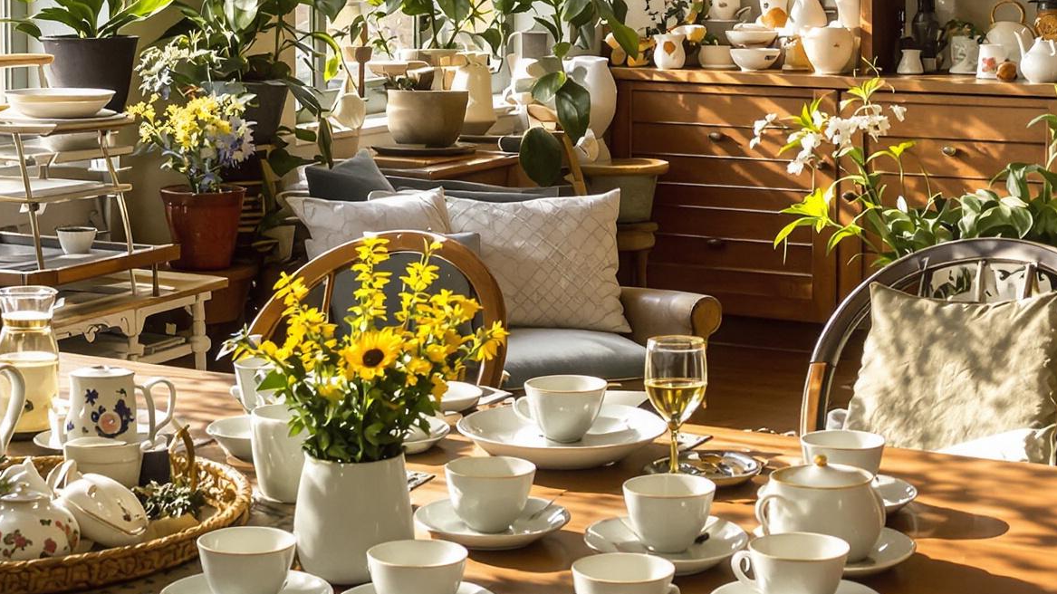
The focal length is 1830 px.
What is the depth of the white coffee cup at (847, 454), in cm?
198.2
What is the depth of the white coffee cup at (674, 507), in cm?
173.6
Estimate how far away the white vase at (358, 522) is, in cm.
169.0
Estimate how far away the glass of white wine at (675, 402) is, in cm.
188.5
